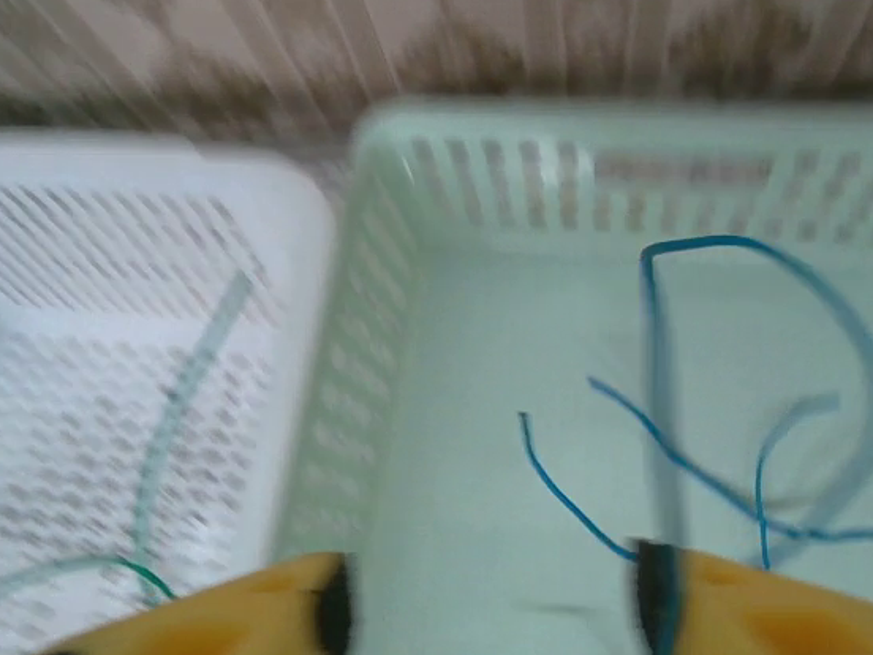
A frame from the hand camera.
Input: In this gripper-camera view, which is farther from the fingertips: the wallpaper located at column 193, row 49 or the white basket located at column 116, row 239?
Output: the wallpaper
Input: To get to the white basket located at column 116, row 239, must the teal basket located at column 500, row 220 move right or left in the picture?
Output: left
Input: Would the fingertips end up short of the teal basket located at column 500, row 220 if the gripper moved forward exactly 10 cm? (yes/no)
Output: yes
